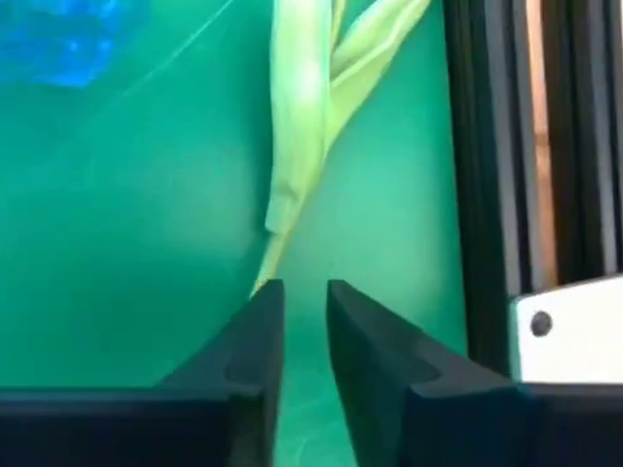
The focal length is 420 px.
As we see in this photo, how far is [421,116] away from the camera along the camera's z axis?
6.28 inches

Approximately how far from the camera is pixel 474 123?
0.533 feet

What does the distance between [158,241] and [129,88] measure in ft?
0.148

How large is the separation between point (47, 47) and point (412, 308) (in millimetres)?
142

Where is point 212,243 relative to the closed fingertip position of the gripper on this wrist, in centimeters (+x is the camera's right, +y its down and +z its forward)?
(-3.1, -1.4, 1.8)

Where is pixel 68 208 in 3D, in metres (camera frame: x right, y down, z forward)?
(-0.067, -0.007, 0.111)

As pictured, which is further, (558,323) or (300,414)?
(558,323)

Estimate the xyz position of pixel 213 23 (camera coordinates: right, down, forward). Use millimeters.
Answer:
(-30, -65, 127)

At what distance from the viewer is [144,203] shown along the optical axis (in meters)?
0.119

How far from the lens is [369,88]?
14.0cm

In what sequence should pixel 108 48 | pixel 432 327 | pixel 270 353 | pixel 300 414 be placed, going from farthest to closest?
pixel 432 327 > pixel 300 414 > pixel 108 48 > pixel 270 353

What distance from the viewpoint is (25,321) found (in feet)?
0.350

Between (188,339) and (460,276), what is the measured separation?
0.104 metres

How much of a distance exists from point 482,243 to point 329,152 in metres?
0.070

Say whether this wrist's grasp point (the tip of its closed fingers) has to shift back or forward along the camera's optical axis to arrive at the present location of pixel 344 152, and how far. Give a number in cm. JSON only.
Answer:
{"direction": "forward", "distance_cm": 3.5}

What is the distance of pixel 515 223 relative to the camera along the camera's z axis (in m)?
0.164

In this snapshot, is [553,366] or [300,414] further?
[553,366]

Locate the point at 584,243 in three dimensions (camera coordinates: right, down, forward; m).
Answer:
(0.112, 0.004, 0.183)

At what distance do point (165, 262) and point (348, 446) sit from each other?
9.1cm

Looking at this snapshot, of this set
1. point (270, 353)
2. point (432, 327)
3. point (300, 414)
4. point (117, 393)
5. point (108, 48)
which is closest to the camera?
point (117, 393)

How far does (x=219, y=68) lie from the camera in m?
0.128

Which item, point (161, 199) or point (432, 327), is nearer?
point (161, 199)

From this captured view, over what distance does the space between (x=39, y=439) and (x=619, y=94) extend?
8.87 inches

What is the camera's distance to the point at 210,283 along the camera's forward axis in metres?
0.128

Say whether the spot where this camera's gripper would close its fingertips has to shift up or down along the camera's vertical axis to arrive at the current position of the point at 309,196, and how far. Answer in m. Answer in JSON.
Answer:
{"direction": "up", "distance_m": 0.030}

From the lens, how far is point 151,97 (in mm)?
120

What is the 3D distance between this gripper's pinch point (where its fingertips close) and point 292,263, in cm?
2.7
